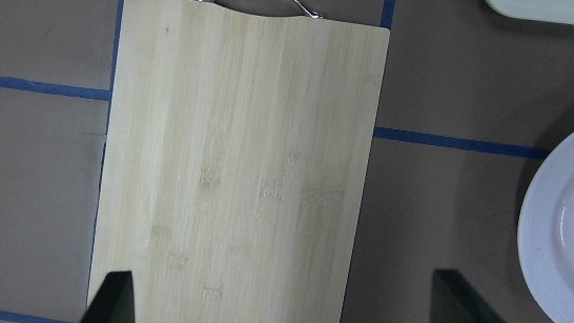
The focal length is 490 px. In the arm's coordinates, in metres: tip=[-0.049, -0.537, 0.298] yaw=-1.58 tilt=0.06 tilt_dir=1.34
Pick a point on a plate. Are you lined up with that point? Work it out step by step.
Plate: pixel (547, 214)
Where the gripper would land: (271, 140)
Error right in the image ≈ 0.243 m
Error up in the image ≈ -0.063 m
Image right, in the arm's axes = (cos(yaw), sin(yaw)) = (cos(-1.58), sin(-1.58)) = (-0.009, -1.000)
Image up, in the arm's axes = (-sin(yaw), cos(yaw)) = (1.000, -0.009)
Move = error right × image right + error up × image up = 0.243 × (-0.009, -1.000) + (-0.063) × (1.000, -0.009) = (-0.065, -0.242) m
New position = tip + move = (-0.049, -0.537) + (-0.065, -0.242) = (-0.114, -0.779) m
Distance to move = √((-0.065)² + (-0.242)²) = 0.251 m
Lined up (within 0.02 m)? 0.251 ≥ 0.02, so no
